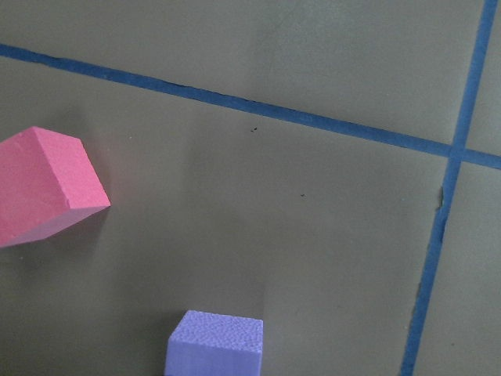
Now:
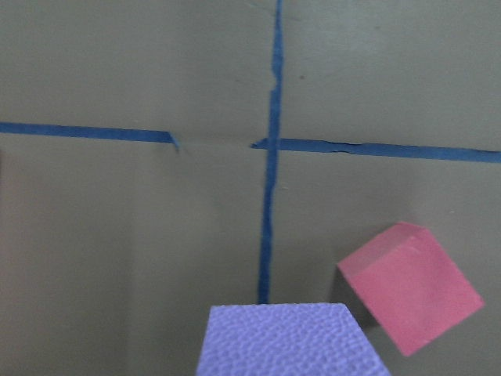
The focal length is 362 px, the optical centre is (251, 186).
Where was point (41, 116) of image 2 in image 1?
out of view
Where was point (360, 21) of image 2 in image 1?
out of view
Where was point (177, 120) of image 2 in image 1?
out of view
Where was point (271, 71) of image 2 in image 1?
out of view
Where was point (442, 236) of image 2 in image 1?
[116, 161]
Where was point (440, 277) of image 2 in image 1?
[35, 176]
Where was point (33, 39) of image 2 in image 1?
out of view
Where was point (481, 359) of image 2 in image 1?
[129, 286]
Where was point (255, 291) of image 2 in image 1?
out of view
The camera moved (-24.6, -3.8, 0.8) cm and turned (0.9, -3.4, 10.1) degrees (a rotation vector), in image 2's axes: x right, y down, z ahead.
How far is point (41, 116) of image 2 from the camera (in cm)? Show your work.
In image 1: out of view, so can't triangulate
Estimated depth ≈ 33.0 cm
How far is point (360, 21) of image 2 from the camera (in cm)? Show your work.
In image 1: out of view, so can't triangulate
Estimated depth ≈ 30.1 cm
